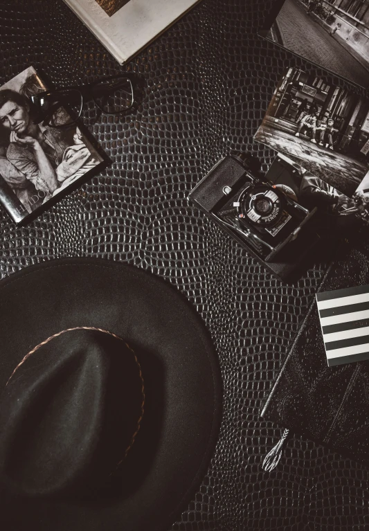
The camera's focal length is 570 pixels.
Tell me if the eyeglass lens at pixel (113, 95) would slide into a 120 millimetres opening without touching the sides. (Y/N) Y
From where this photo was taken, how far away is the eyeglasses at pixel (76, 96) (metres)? Approximately 0.769 metres.
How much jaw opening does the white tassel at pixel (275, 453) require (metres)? Maybe 0.016 metres.
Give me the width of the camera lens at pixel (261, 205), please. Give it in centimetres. Just about 5.7 centimetres.
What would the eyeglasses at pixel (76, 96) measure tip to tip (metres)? Somewhere around 0.134 metres.
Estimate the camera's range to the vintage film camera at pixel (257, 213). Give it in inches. Its depth is about 27.6 inches.
